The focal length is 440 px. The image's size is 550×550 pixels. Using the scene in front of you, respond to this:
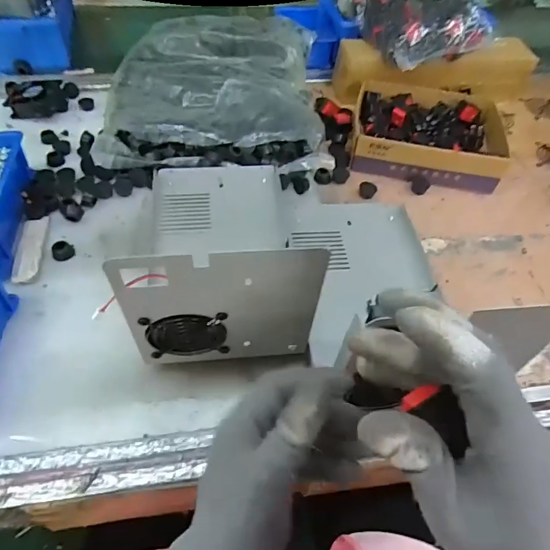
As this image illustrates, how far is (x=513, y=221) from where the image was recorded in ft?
1.902

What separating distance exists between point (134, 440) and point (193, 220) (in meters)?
0.248

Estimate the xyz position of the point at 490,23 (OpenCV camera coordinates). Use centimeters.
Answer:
(32.5, -37.9, 66.0)

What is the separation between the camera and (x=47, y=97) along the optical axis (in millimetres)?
656

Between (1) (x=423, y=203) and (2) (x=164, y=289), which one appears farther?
(1) (x=423, y=203)

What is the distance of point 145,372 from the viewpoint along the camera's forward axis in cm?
41.7

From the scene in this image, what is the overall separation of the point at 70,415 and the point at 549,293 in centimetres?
52.6

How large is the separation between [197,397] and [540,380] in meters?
0.342

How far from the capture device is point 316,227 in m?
0.529

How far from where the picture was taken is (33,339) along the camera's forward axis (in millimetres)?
432

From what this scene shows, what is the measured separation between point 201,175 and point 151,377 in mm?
272

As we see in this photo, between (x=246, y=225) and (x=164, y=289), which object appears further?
(x=246, y=225)

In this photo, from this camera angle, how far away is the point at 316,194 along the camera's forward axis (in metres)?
0.586

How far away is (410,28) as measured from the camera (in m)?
0.632

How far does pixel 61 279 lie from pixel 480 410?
0.443 m

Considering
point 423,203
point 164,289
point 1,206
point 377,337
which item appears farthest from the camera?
point 423,203

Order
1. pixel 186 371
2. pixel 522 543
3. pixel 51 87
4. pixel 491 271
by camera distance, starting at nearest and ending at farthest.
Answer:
pixel 522 543 < pixel 186 371 < pixel 491 271 < pixel 51 87

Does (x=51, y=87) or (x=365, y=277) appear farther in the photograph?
(x=51, y=87)

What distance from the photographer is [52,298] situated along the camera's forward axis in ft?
1.525

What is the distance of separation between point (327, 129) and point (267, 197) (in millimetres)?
182

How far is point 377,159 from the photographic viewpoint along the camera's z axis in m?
0.599

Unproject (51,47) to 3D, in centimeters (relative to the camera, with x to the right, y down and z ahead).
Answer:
(-36.9, -37.5, 71.9)

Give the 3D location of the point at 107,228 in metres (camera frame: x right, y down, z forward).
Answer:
(-0.204, -0.057, 0.533)
